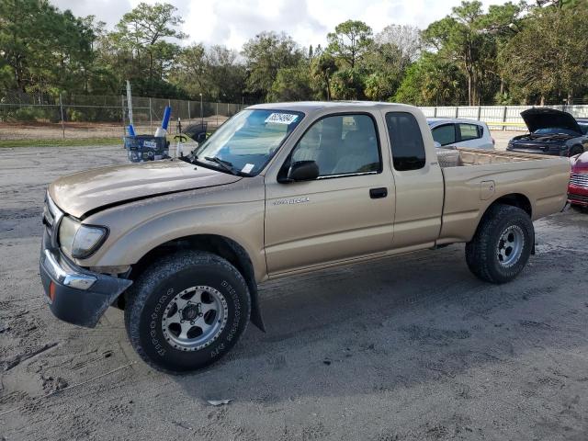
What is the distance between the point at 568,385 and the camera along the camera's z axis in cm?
344

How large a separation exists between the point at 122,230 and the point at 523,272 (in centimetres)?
458

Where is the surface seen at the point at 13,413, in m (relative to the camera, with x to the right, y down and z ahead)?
(-1.72, 1.18, 3.02)

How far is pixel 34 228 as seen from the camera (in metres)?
7.04

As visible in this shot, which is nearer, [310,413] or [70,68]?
[310,413]

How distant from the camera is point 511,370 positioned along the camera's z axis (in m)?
3.62

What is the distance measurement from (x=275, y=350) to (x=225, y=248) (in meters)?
0.89

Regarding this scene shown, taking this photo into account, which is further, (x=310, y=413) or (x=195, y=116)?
(x=195, y=116)

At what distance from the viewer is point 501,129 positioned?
1476 inches

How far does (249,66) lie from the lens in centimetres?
6488

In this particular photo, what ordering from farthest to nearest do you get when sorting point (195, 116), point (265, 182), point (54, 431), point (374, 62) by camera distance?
point (374, 62), point (195, 116), point (265, 182), point (54, 431)

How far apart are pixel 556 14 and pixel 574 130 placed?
99.2ft

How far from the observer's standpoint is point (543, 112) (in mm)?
11586

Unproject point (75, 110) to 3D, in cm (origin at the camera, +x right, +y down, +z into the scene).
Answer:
(-1557, -783, 3525)

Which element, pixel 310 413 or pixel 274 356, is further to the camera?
pixel 274 356

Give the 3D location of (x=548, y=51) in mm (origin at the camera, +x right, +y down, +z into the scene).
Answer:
(18626, -12361, 36219)

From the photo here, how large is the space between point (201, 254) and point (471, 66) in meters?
48.3

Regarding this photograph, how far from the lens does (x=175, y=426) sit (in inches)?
117

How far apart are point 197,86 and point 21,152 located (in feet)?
141

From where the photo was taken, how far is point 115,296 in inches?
123

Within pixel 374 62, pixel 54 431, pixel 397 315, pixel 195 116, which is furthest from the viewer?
pixel 374 62

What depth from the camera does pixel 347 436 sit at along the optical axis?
9.50 feet

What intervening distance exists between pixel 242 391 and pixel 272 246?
3.56ft
